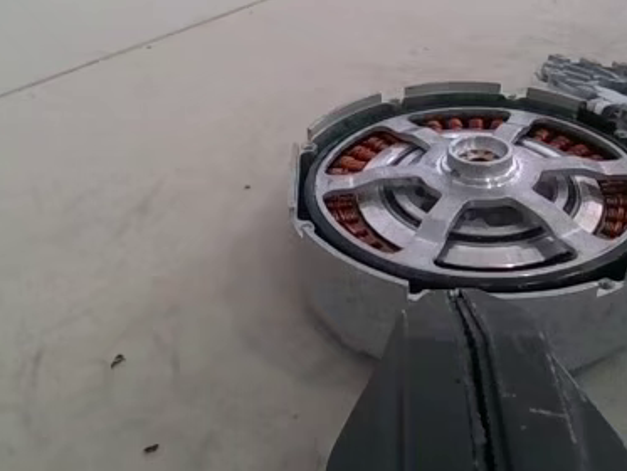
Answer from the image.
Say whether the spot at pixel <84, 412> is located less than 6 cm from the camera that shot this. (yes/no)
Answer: no
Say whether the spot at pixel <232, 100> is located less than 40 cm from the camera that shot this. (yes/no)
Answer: yes
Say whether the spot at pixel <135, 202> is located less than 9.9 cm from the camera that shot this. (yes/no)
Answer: no
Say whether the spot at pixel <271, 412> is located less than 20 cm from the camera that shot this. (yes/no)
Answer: yes
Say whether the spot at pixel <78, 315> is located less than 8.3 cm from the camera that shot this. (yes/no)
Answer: no
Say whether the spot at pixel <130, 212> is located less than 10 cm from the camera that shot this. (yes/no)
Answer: no
